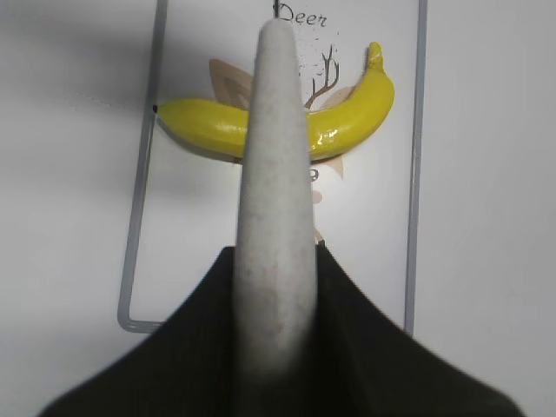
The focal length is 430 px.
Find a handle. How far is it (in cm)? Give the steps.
Position in the image: (276, 174)
Edge pixels: (240, 200), (312, 200)
Size in the image = 312 - 240 = 72 px
True size ~ 1.7 cm
Distance = focal length * true size / size in the image = 430 * 1.7 / 72 = 10.2 cm
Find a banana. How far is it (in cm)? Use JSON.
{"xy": [347, 126], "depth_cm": 31.6}
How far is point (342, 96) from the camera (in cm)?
34.9
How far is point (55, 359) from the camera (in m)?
0.30
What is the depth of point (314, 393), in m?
0.08
